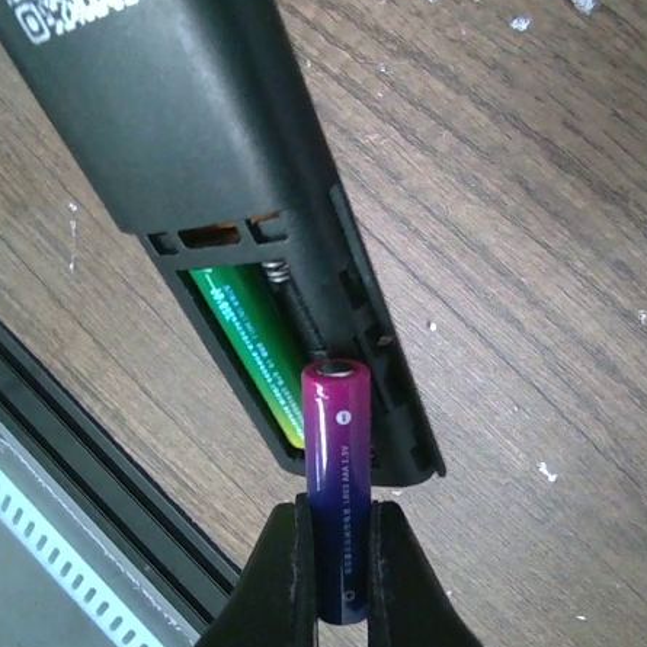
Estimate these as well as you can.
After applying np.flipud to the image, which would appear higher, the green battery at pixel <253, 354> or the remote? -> the green battery
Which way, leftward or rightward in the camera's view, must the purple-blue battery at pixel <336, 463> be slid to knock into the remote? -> leftward
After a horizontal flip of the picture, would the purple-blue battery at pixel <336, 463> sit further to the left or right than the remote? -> left
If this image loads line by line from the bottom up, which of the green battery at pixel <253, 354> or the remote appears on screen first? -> the green battery
